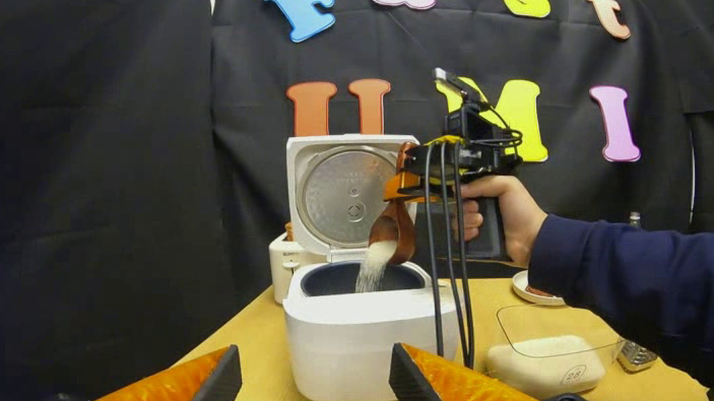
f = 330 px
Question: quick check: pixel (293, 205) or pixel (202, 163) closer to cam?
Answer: The nearer one is pixel (293, 205).

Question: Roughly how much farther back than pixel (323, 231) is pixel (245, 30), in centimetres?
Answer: Close to 32.5 cm.

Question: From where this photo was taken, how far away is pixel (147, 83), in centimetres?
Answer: About 67.9 cm.

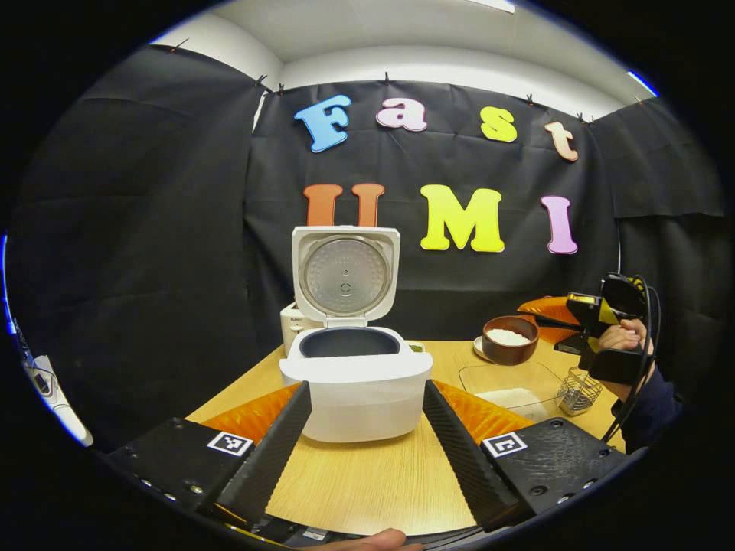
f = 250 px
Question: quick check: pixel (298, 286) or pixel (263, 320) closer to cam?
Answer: The nearer one is pixel (298, 286).

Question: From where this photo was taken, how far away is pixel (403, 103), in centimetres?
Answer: About 79.0 cm.

